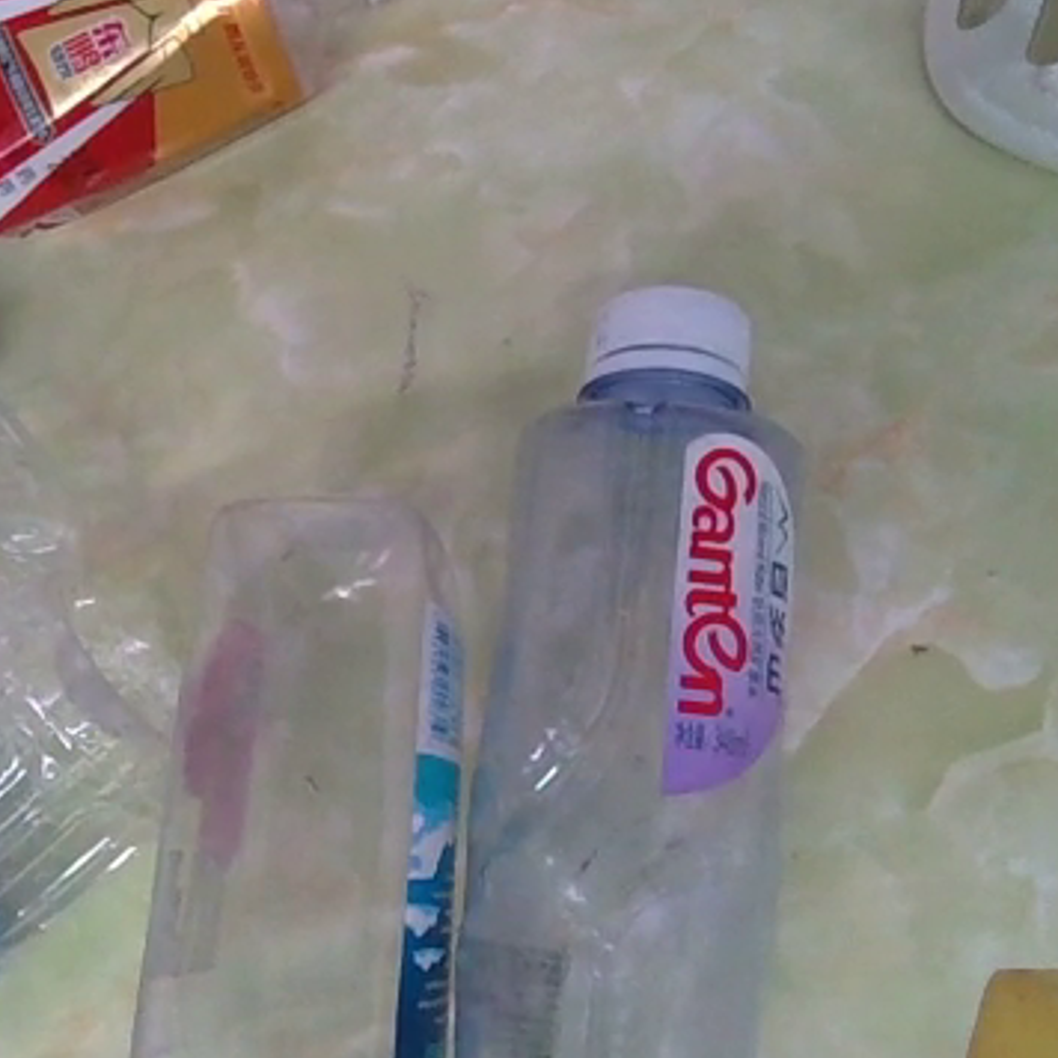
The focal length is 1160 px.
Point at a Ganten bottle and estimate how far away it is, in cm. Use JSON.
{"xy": [628, 827], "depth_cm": 18.9}
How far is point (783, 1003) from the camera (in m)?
0.222
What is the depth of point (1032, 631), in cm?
22.5
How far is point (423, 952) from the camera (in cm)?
20.5
